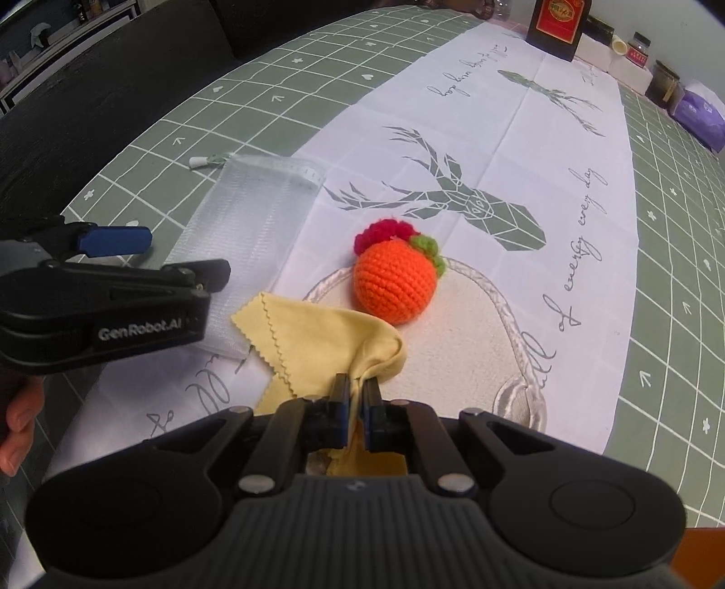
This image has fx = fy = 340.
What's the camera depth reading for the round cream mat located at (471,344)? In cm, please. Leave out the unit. 17.7
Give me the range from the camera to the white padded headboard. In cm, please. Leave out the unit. Can't see any white padded headboard
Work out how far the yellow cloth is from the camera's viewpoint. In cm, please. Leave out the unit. 15.1
